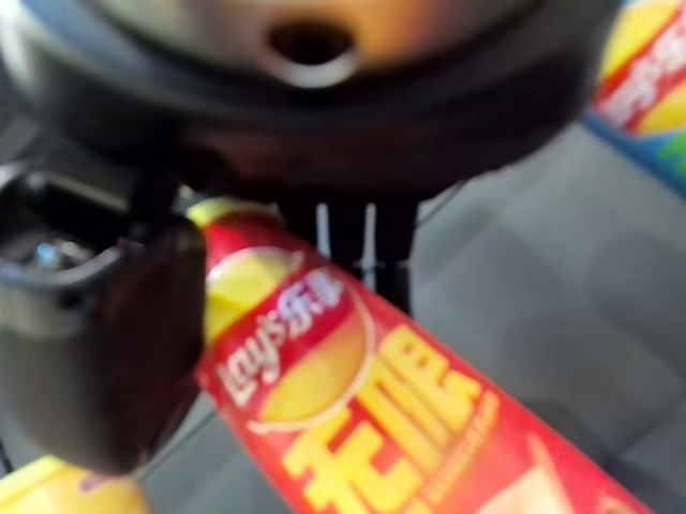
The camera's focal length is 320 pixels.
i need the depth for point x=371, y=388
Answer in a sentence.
The distance between the lens and point x=371, y=388 is 6.7 centimetres.

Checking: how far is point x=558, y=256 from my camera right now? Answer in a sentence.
In this image, the depth of point x=558, y=256 is roughly 23.4 centimetres.

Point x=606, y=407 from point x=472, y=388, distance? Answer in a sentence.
distance from point x=606, y=407 to point x=472, y=388 is roughly 21.0 centimetres

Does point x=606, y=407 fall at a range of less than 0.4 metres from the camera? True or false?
True

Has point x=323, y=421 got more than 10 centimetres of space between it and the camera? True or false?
False

